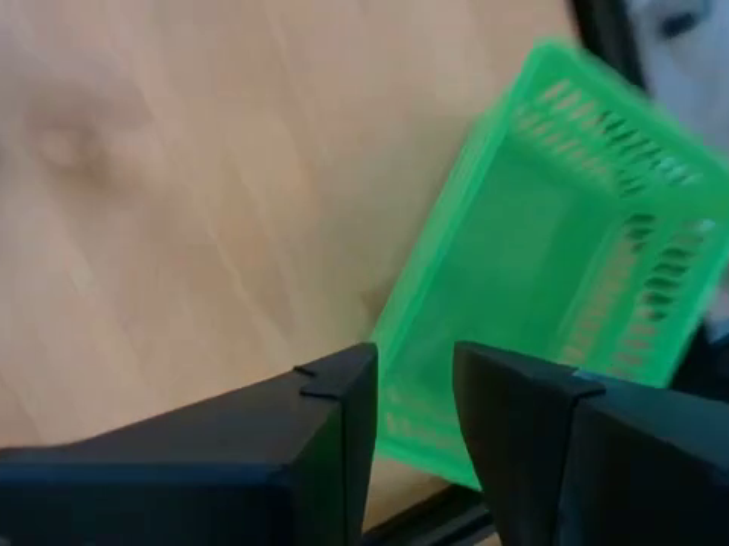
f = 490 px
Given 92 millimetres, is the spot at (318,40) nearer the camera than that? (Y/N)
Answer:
N
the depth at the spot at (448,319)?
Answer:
229 millimetres
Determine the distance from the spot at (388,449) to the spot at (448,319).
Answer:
76 millimetres
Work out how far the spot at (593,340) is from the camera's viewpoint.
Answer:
231 millimetres
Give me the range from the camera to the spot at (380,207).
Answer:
216 millimetres
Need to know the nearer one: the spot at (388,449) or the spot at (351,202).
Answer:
The spot at (388,449)
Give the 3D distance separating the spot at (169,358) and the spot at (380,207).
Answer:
110 millimetres
